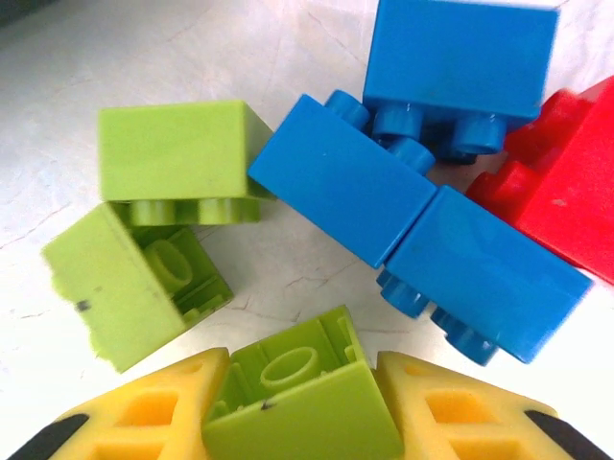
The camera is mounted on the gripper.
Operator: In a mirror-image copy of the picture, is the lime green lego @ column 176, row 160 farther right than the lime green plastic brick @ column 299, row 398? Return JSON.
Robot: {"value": "yes"}
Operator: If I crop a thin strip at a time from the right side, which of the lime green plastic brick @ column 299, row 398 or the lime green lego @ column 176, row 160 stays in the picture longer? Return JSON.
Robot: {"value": "the lime green lego"}
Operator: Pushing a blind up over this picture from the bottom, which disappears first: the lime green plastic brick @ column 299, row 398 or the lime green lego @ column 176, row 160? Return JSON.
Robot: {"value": "the lime green plastic brick"}
